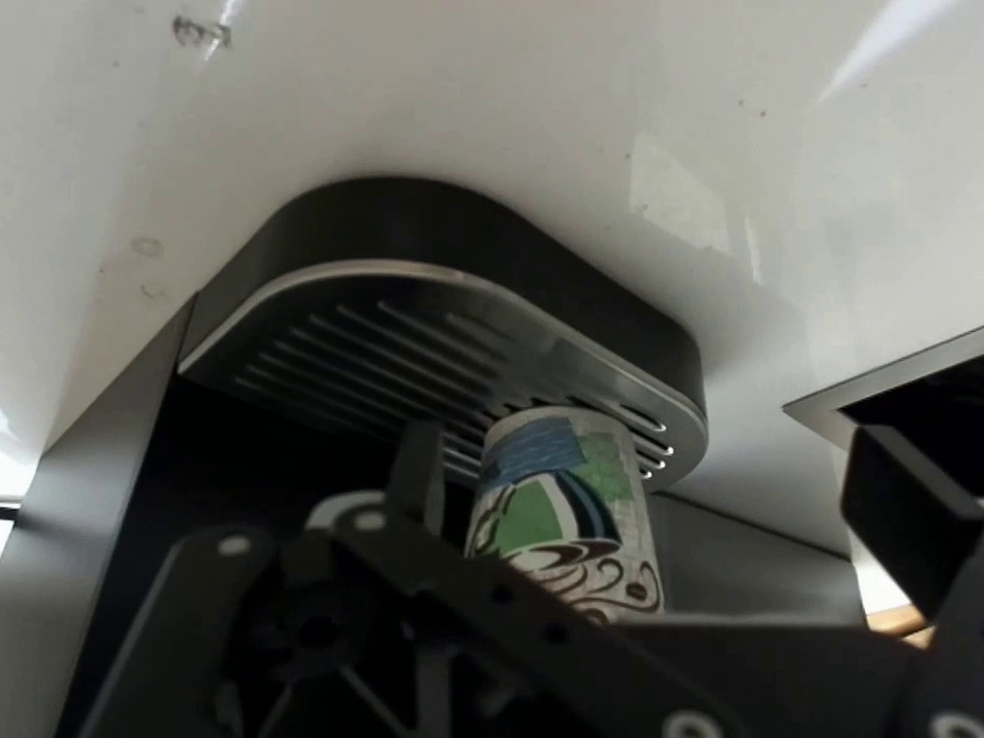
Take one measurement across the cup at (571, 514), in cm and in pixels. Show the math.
True span ≈ 6.4 cm
Edge pixels: (467, 533), (647, 501)
Span in pixels = √((647 - 467)² + (533 - 501)²) = 183 px
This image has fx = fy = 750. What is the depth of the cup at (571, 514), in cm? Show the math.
Distance from the camera = focal length · true span / span in pixels = 750 · 6.4 / 183 = 26.2 cm
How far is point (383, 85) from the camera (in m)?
0.211
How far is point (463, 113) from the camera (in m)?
0.218
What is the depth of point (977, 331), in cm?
29.5
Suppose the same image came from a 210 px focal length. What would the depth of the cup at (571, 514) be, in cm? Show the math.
Distance from the camera = focal length · true span / span in pixels = 210 · 6.4 / 183 = 7.3 cm
